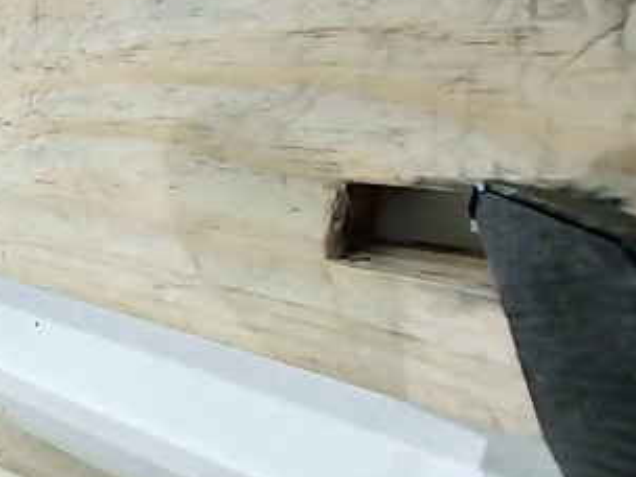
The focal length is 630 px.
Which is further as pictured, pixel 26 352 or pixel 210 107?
pixel 26 352

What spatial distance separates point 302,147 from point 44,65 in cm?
7.7

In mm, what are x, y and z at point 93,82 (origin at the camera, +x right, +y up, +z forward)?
(-51, 35, 135)

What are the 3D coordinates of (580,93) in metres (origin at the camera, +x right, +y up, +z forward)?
(0.035, 0.020, 0.091)

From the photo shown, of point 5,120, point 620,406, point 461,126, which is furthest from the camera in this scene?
point 5,120

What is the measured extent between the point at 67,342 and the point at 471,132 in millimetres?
127

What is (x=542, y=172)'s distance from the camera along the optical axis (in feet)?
0.305

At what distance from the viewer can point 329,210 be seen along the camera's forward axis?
106 mm

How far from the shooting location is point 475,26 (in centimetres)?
9.7

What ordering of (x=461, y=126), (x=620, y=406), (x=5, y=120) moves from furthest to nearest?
(x=5, y=120) > (x=461, y=126) > (x=620, y=406)

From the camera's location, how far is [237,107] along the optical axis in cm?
11.5

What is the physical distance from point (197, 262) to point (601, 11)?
0.076m

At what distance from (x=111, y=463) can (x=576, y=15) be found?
5.59 inches

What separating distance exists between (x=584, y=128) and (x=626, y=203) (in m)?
0.011

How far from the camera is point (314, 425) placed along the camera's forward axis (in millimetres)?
136

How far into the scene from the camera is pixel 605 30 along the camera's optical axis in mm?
90

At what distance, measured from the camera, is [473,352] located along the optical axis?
9.6cm

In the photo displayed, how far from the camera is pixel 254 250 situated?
0.368 feet

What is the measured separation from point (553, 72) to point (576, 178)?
15 millimetres

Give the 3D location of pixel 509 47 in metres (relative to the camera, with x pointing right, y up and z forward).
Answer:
(0.028, 0.028, 0.095)

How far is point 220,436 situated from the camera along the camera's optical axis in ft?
0.481

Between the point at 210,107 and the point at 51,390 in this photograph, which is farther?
the point at 51,390

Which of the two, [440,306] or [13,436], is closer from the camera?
[440,306]
